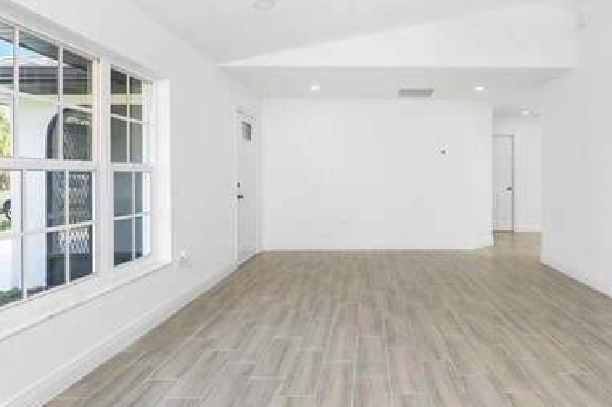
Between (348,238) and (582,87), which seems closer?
(582,87)

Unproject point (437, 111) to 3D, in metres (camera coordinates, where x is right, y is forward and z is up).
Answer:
(2.27, 6.71, 1.57)

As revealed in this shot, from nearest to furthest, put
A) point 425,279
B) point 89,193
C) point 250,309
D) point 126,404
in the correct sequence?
1. point 126,404
2. point 89,193
3. point 250,309
4. point 425,279

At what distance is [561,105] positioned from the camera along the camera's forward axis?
4630mm

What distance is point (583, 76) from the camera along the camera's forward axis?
407 cm

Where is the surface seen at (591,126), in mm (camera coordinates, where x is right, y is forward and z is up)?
(3100, 3955, 833)

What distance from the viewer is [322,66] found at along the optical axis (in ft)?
15.7

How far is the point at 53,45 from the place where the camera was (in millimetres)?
2835

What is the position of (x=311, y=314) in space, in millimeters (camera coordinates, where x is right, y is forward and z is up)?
(92, 3817, -977)

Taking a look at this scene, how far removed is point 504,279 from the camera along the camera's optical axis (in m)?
4.71

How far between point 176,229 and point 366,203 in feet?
12.0

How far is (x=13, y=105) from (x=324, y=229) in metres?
5.09

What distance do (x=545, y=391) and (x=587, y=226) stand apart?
9.06 ft

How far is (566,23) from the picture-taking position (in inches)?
166

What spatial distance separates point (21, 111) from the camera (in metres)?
2.60

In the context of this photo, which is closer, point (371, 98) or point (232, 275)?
point (232, 275)

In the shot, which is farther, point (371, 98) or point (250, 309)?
point (371, 98)

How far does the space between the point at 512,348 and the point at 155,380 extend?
232 centimetres

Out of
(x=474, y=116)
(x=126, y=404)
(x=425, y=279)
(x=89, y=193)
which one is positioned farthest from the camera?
(x=474, y=116)

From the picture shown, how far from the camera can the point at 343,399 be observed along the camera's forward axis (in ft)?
7.66

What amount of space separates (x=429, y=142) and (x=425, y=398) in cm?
519

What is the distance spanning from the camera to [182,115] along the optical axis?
4.20 meters

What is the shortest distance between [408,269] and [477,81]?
2.69 meters
